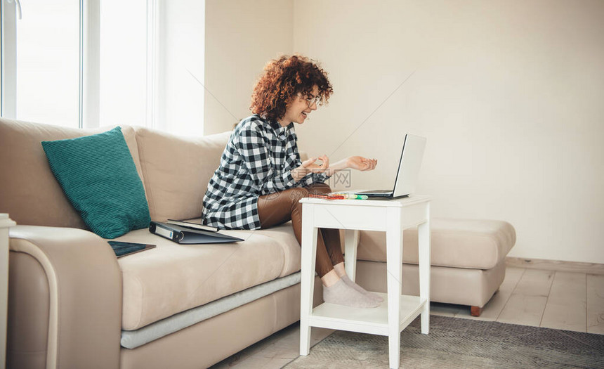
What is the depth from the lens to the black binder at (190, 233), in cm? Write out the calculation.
Edge pixels: (150, 223), (243, 240)
True span parallel to the image plane ≈ 31.6 cm
Apparent span = sqrt((243 - 150)^2 + (240 - 223)^2) = 95 px
Focal length ≈ 520 px
Depth = focal length * true span / apparent span = 520 * 31.6 / 95 = 173.0 cm
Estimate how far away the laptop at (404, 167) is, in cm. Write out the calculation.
Edge pixels: (423, 136), (372, 198)
True span parallel to the image plane ≈ 29.8 cm
Apparent span = sqrt((423 - 372)^2 + (198 - 136)^2) = 80 px
Depth = focal length * true span / apparent span = 520 * 29.8 / 80 = 193.7 cm
